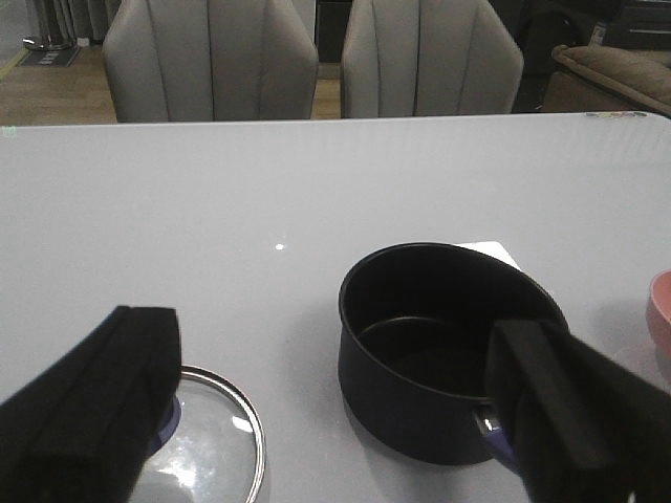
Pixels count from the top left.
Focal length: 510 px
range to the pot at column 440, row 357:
45.5 centimeters
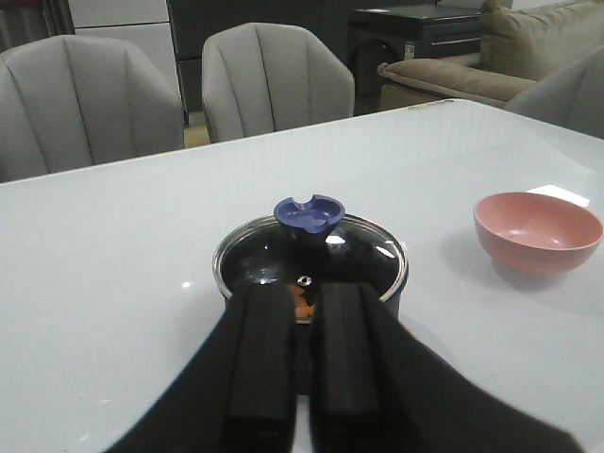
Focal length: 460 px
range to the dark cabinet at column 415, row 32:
207.8 centimeters
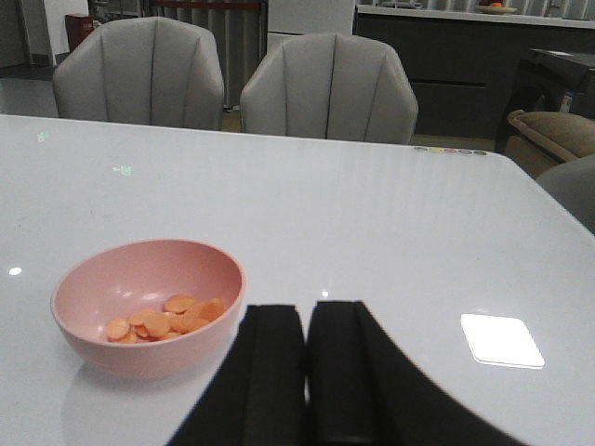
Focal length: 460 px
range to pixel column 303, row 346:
10.1 centimeters
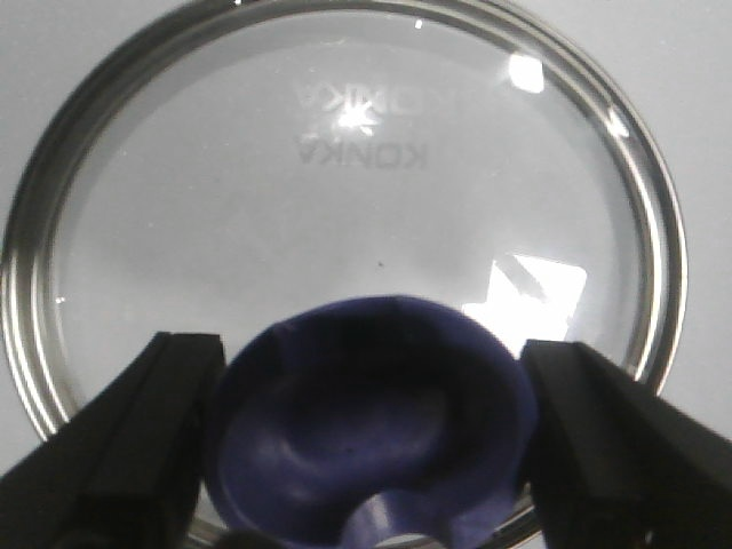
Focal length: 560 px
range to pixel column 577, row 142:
14.6 centimeters
